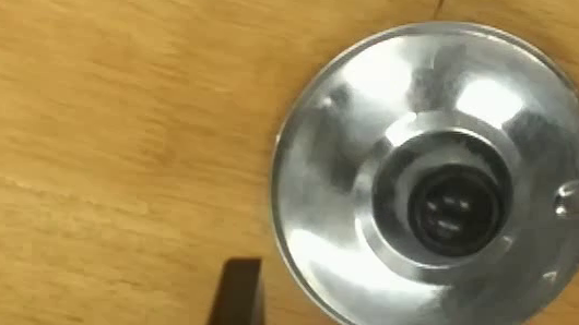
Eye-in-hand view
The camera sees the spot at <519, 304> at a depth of 217 mm.
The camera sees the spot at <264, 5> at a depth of 218 mm.
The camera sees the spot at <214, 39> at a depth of 220 mm.
